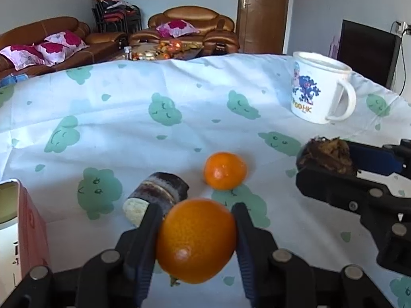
To grasp the small orange at (x=224, y=170), what opening width is needed, in centimeters? Number only. 4.1
Looking at this photo, is the brown fruit at (x=325, y=154) or the small orange at (x=224, y=170) farther from where the picture was taken? small orange
